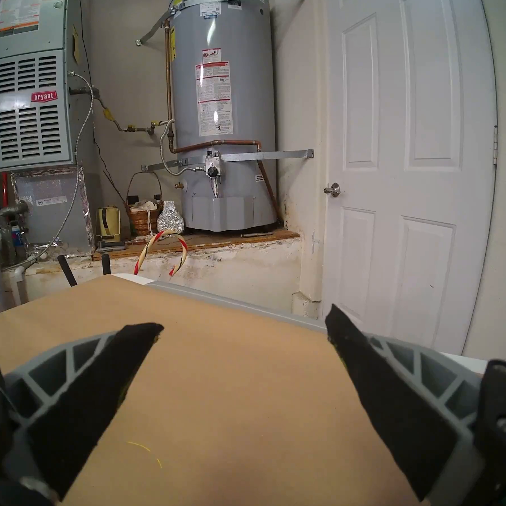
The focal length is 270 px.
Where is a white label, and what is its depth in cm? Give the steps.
Pixel: (213, 74)
Opposite edges: (212, 62), (216, 135)
Span in pixels = sqrt((216 - 212)^2 + (135 - 62)^2) = 73 px
Physical span ≈ 38.6 cm
Distance = focal length * physical span / span in pixels = 270 * 38.6 / 73 = 142.8 cm
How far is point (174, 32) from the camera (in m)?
1.41
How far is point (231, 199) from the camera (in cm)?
151.4
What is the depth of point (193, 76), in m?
1.41
